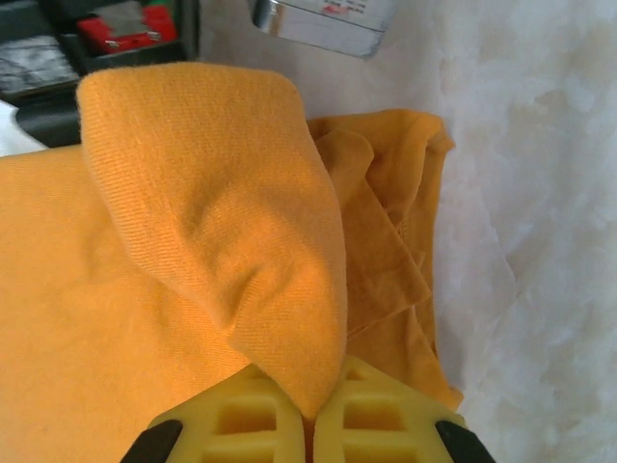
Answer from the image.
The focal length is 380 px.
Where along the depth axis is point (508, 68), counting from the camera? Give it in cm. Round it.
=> About 21 cm from the camera.
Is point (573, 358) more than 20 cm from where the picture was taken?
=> Yes
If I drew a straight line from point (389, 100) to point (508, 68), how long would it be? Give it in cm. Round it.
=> About 7 cm, straight-line.
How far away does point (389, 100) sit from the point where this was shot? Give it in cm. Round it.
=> Roughly 20 cm.
